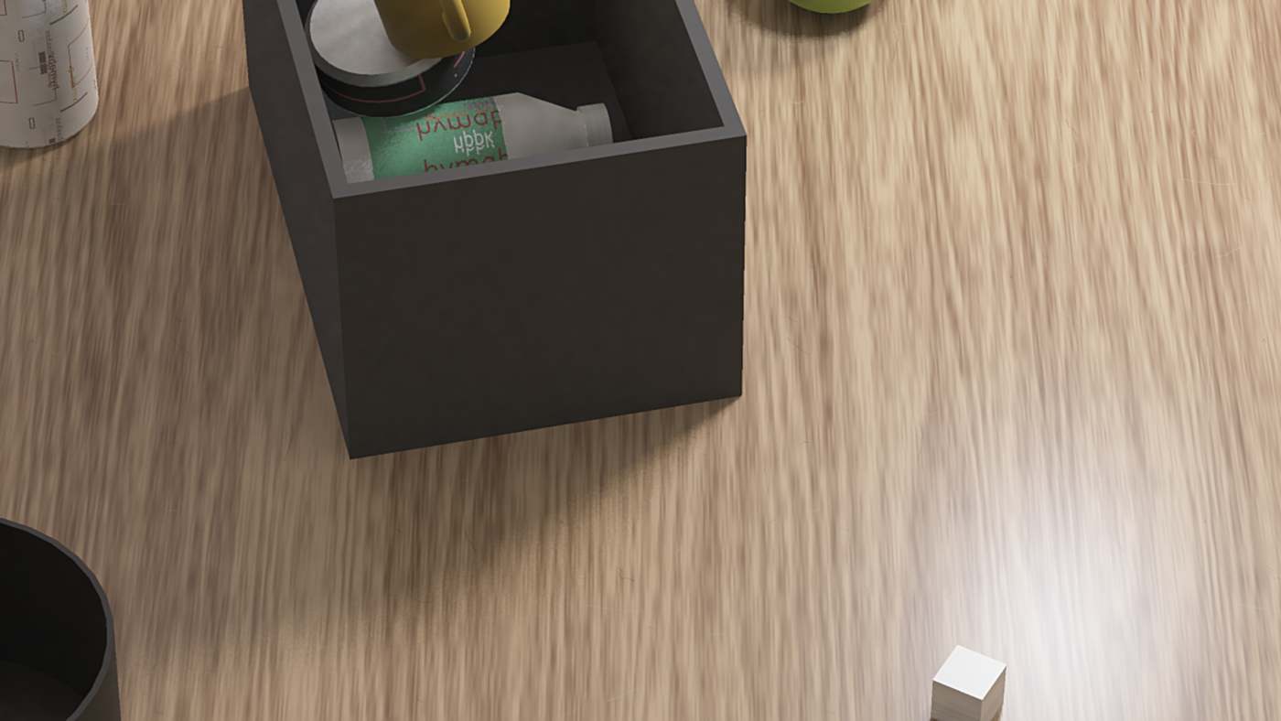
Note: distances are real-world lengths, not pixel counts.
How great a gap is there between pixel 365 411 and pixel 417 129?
188mm

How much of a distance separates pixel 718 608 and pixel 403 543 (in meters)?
0.158

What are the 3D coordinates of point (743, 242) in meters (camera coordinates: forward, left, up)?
(2.175, -0.050, 0.057)

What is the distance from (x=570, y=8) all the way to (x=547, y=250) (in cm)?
31.4

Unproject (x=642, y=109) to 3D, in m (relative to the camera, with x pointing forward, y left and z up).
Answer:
(2.342, -0.001, 0.131)

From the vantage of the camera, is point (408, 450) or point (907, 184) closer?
point (408, 450)

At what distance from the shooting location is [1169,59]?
244.1 cm

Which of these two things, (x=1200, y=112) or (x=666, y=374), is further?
(x=1200, y=112)

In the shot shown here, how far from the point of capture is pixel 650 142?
212.5cm

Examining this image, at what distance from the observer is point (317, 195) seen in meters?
2.165

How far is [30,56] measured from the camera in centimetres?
234.0

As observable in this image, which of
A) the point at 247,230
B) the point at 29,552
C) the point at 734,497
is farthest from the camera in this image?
the point at 247,230

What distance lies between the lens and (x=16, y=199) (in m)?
2.357

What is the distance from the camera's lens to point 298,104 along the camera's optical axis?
218.2cm

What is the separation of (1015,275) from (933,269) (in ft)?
0.138

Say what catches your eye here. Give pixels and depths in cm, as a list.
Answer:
- can [374,63]: 229.4 cm

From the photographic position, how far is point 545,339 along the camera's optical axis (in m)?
2.188

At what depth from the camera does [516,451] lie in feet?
7.268
